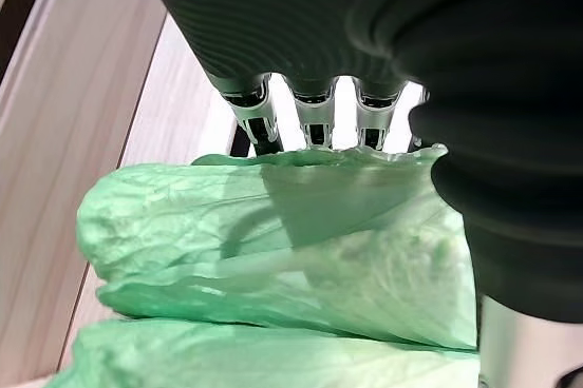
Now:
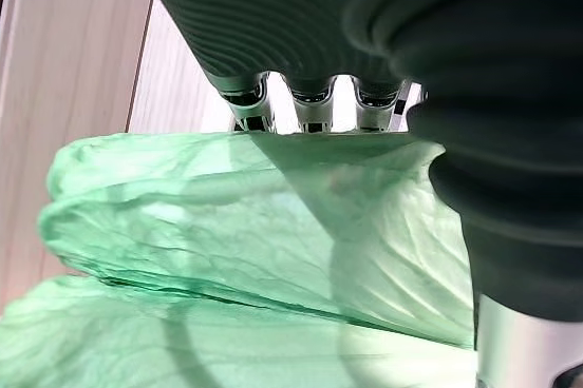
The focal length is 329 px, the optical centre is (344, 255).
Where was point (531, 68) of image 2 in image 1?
on the gripper
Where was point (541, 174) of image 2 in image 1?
on the gripper
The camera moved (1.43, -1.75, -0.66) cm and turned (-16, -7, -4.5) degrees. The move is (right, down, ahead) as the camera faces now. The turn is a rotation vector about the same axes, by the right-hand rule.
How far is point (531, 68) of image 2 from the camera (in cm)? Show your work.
In image 1: it moves with the camera, so can't triangulate
Depth ≈ 4.5 cm
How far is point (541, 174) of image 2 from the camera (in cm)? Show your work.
In image 1: it moves with the camera, so can't triangulate
Depth ≈ 5.1 cm
